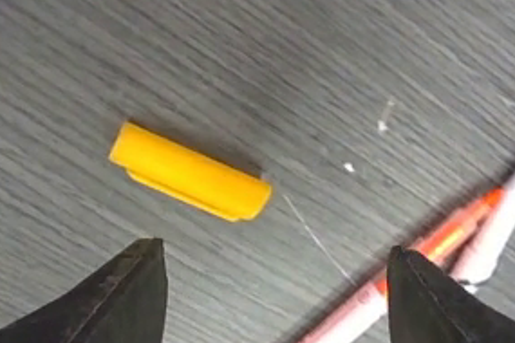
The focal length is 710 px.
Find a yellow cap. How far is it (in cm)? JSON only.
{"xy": [158, 161], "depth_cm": 18.1}
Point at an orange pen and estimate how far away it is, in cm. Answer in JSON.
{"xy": [353, 318], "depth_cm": 20.5}
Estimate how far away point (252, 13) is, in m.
0.181
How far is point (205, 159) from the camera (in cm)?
18.4
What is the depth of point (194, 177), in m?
0.183
